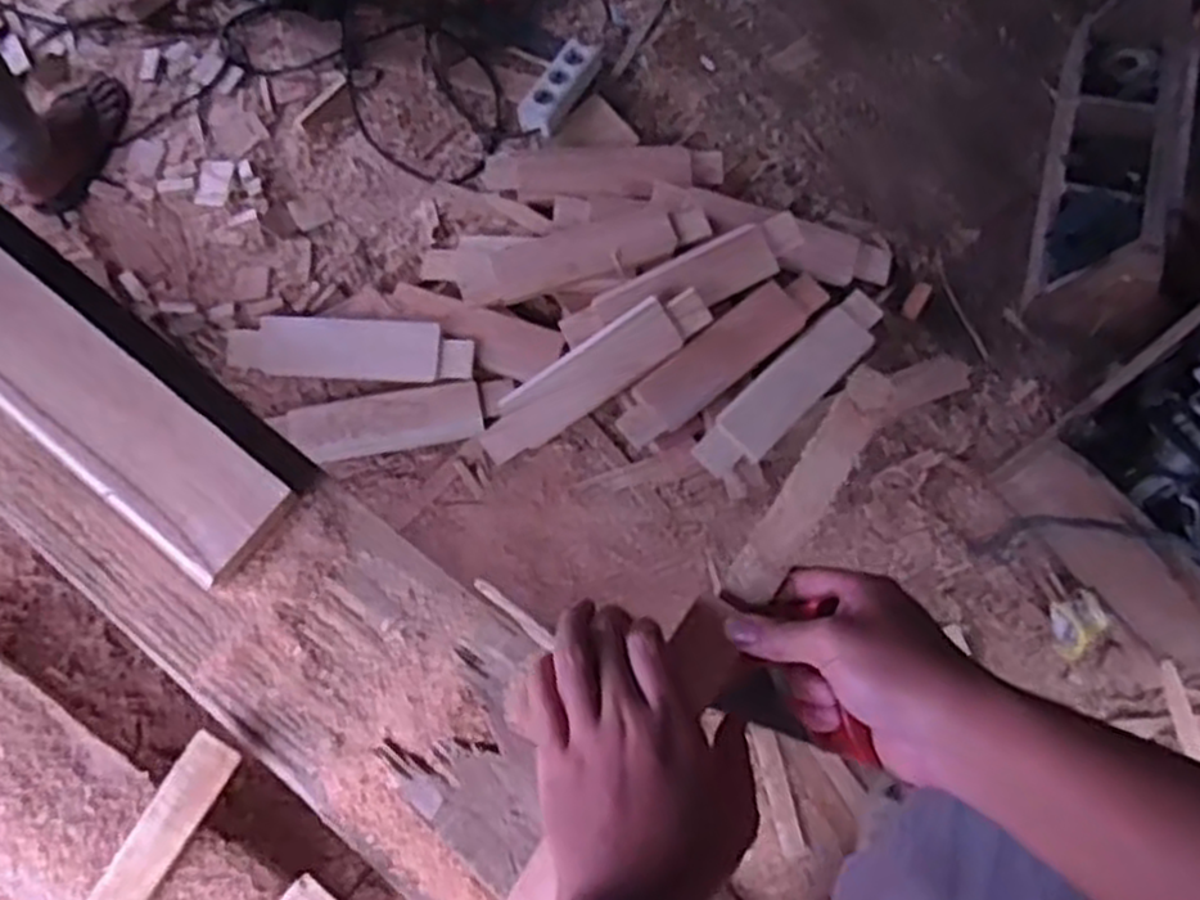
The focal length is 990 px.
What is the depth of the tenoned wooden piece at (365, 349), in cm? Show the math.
Edges: (226, 344), (474, 355)
Real size ≈ 35.2 cm
Size in pixels = √((474 − 226)² + (355 − 344)²) = 248 px
Depth = focal length × real size / size in pixels = 990 × 35.2 / 248 = 140.5 cm
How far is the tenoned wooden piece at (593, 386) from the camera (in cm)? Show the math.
Edges: (483, 450), (701, 298)
Real size ≈ 36.7 cm
Size in pixels = √((701 − 483)² + (450 − 298)²) = 266 px
Depth = focal length × real size / size in pixels = 990 × 36.7 / 266 = 136.6 cm
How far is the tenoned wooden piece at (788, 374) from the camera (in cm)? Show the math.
Edges: (706, 469), (873, 302)
Real size ≈ 32.8 cm
Size in pixels = √((873 − 706)² + (469 − 302)²) = 236 px
Depth = focal length × real size / size in pixels = 990 × 32.8 / 236 = 137.6 cm
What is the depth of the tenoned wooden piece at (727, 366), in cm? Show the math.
Edges: (622, 435), (815, 282)
Real size ≈ 33.9 cm
Size in pixels = √((815 − 622)² + (435 − 282)²) = 246 px
Depth = focal length × real size / size in pixels = 990 × 33.9 / 246 = 136.4 cm
